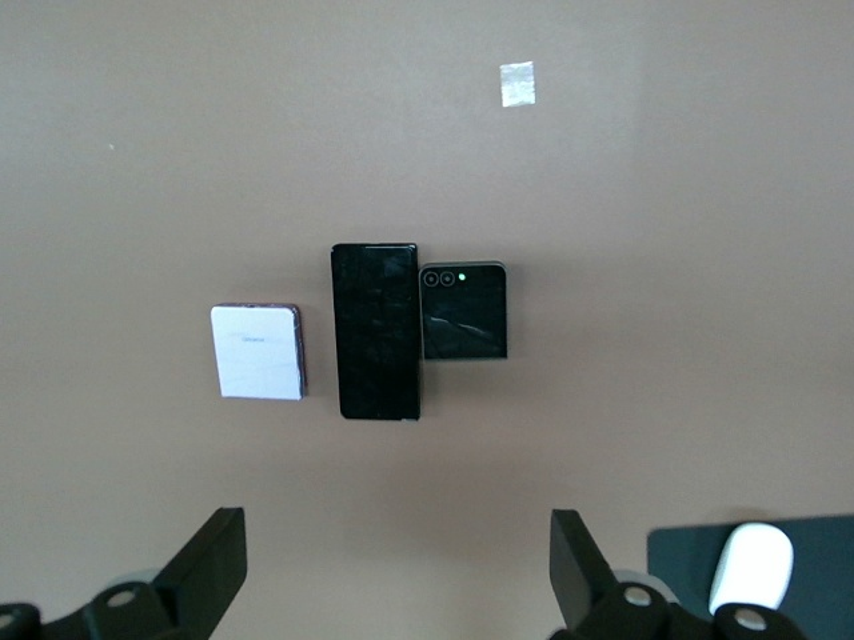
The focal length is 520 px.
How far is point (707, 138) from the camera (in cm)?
39.3
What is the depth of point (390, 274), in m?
0.428
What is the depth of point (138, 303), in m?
0.458
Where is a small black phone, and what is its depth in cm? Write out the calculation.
Location: (375, 276)
Edges: (373, 244), (381, 418)
Size in the image = √((381 - 373)² + (418 - 244)²) = 174 px
Actual size ≈ 15.6 cm
Distance = focal length · actual size / size in the image = 520 · 15.6 / 174 = 46.6 cm
